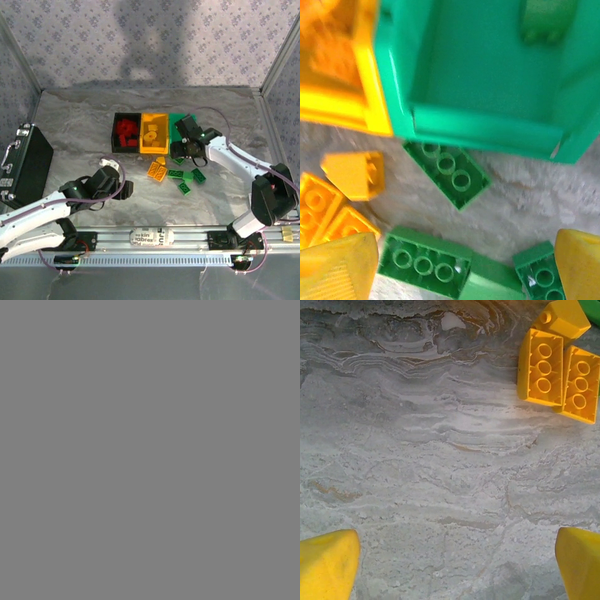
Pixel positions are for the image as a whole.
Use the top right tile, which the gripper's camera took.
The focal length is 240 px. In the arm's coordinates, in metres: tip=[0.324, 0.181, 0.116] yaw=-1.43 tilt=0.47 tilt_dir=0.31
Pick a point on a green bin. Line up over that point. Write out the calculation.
Green bin: at (513, 68)
Spot straight below the gripper: (475, 203)
Gap right in the image ≈ 0.029 m
Gap up in the image ≈ 0.099 m
Image right, in the arm's axes = (cos(yaw), sin(yaw)) = (cos(-1.43), sin(-1.43)) = (0.140, -0.990)
Image up, in the arm's axes = (-sin(yaw), cos(yaw)) = (0.990, 0.140)
Move = gap right × image right + gap up × image up = 0.029 × (0.140, -0.990) + 0.099 × (0.990, 0.140) = (0.102, -0.015) m
Target = tip + move = (0.324, 0.181) + (0.102, -0.015) = (0.426, 0.166) m
Length of the move = √(0.102² + (-0.015)²) = 0.103 m
Lined up before moving (within 0.02 m)? 0.103 ≥ 0.02, so no
